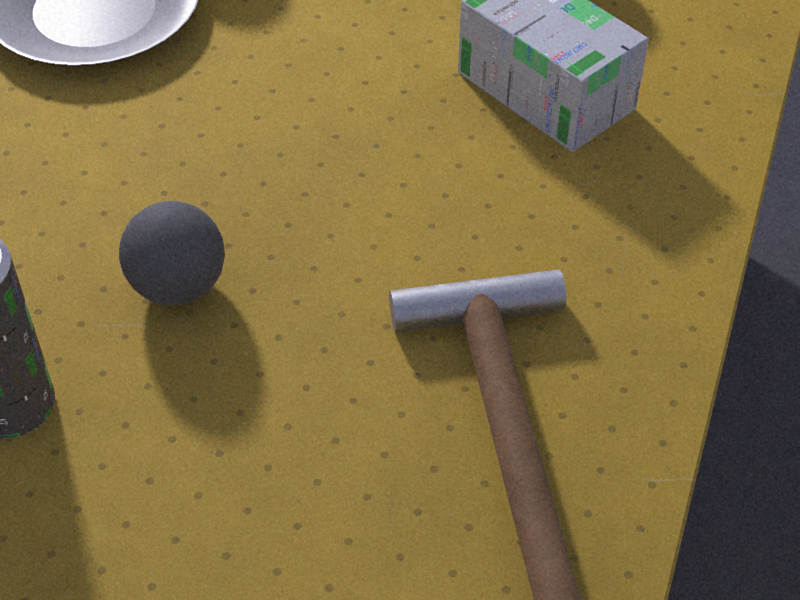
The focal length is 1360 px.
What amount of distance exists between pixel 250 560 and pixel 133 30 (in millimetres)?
477

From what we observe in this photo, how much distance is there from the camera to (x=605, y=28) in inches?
37.79

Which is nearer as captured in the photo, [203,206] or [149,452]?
[149,452]

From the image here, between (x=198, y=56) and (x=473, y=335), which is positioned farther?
(x=198, y=56)

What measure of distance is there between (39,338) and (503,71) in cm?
37.9

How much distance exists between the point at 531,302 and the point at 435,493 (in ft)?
0.475

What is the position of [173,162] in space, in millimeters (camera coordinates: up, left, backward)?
(98, 161, -968)

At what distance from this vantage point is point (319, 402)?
2.735 feet

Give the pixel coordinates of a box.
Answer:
[553,63]

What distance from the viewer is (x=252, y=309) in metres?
0.881

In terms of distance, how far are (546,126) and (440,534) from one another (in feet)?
1.122

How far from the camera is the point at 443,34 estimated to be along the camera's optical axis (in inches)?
41.76

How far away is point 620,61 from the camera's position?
94.5cm

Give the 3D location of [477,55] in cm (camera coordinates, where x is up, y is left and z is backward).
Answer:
(18.0, -5.7, -100.0)

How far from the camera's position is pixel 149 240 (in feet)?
2.742

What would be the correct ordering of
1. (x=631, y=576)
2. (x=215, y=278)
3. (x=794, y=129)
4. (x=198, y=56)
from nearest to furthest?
(x=631, y=576)
(x=215, y=278)
(x=198, y=56)
(x=794, y=129)

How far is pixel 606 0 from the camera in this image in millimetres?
1089

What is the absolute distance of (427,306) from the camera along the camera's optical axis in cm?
85.2
